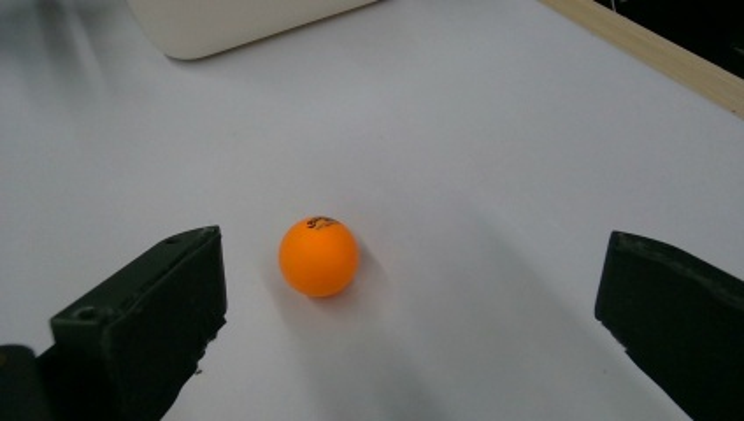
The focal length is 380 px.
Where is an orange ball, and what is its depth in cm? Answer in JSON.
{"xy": [318, 249], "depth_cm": 17.7}
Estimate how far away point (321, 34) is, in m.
0.342
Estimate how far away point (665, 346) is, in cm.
7.3
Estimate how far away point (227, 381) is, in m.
0.178
